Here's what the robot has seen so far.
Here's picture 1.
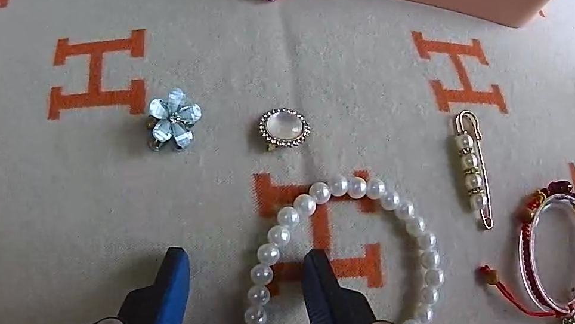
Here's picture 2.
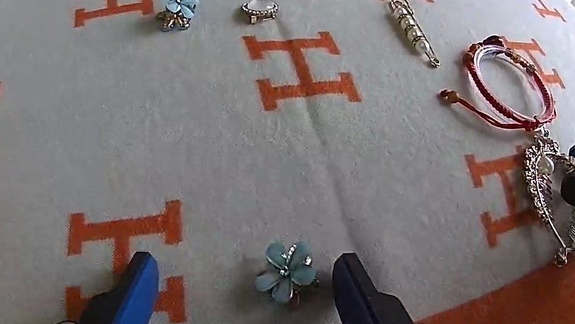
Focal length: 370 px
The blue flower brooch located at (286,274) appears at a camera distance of 0.122 meters.
